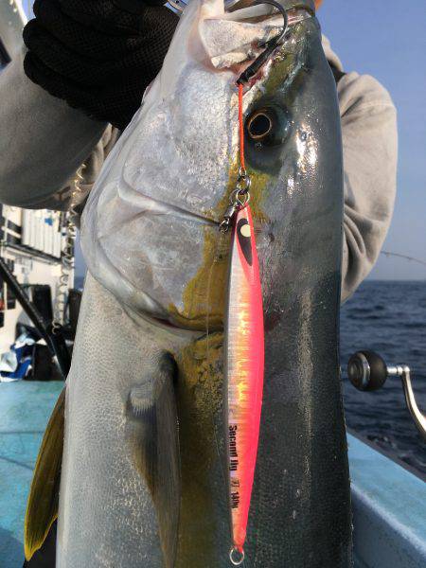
the camera and the spot at pixel column 160, row 255 less than 23 cm apart? (yes/no)

no

Need to know the nearer one: the pink jig lure at column 242, row 376 or the spot at pixel column 240, row 126.

the pink jig lure at column 242, row 376

Check: the spot at pixel column 161, row 341 nearer than 35 cm to camera? (yes/no)

no

Say the depth of the spot at pixel column 218, row 269.

41.6 cm

What is the Euclidean distance between the spot at pixel column 218, row 269 and the pink jig lure at column 242, row 376?

7.9 cm

I'm wondering how far the spot at pixel column 161, row 341 is from the spot at pixel column 240, row 126.

13.1 cm

